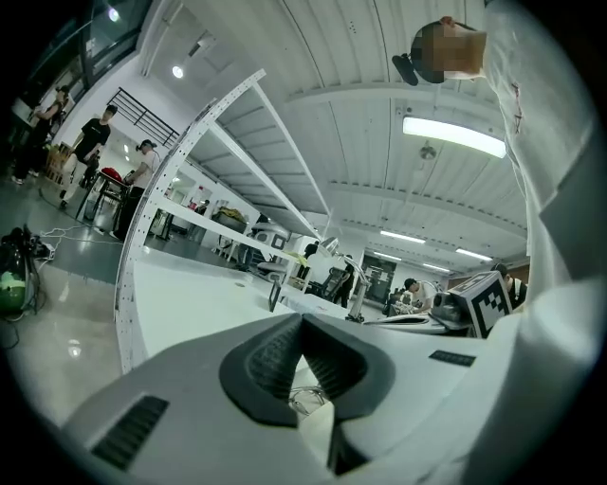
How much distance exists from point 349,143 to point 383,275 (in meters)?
4.959

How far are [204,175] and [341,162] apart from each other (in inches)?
212.52

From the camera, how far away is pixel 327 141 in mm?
1983

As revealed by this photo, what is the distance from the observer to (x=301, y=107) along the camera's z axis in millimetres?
1507

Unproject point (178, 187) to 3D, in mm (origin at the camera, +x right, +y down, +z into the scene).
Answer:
(-4686, -2034, 4239)

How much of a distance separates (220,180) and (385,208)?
3.421 m

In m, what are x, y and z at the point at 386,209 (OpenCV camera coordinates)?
(2.055, -0.758, 3.180)

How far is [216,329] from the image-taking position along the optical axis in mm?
294

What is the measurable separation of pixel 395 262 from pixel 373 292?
145.4 cm

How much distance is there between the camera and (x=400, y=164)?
1.817 m

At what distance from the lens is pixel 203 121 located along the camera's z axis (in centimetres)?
44.7

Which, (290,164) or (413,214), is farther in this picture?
(413,214)

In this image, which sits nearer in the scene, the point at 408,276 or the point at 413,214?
the point at 413,214

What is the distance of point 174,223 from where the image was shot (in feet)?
13.041

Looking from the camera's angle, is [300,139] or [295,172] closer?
[295,172]

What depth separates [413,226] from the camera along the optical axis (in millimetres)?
3317

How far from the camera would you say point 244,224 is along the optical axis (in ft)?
3.903
